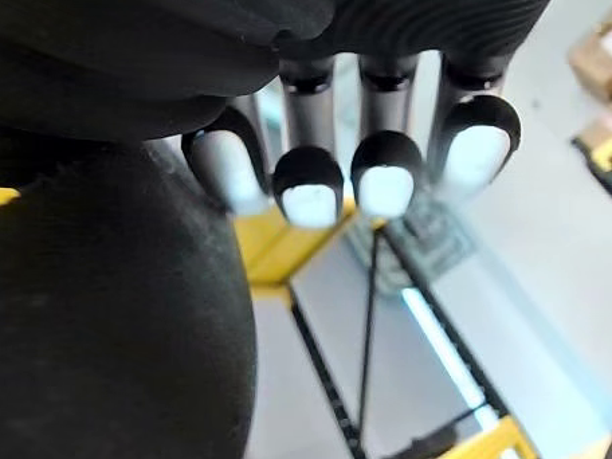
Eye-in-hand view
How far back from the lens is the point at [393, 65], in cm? Approx. 10.1cm.
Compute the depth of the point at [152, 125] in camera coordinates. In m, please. Approx. 0.072m.
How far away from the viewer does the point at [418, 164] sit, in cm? Approx. 11.1cm.
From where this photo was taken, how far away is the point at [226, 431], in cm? Approx. 8.3cm.
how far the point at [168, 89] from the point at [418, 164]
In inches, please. Approx. 2.8in.
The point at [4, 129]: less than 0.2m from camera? Yes.
